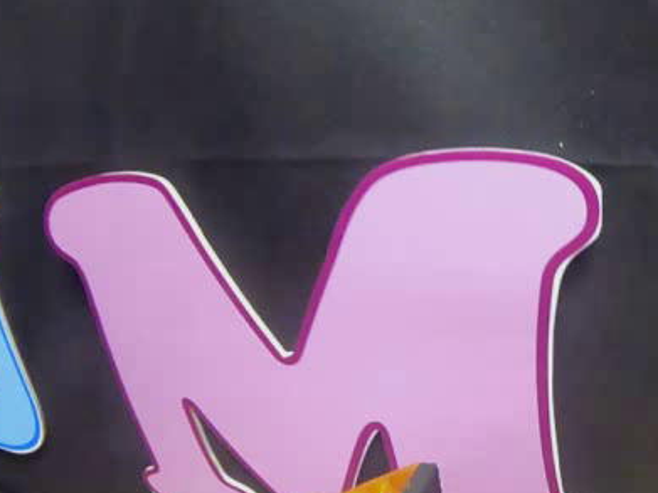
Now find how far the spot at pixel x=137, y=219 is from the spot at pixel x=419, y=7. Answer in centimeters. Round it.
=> Approximately 20cm
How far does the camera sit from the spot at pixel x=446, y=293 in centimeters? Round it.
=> Approximately 26cm
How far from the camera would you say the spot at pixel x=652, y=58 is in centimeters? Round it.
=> Approximately 20cm
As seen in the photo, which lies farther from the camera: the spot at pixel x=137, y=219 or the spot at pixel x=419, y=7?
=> The spot at pixel x=137, y=219
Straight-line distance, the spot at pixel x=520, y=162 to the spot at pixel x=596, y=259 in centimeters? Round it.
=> Approximately 6cm
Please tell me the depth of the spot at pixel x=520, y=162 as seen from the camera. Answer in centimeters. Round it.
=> Approximately 23cm
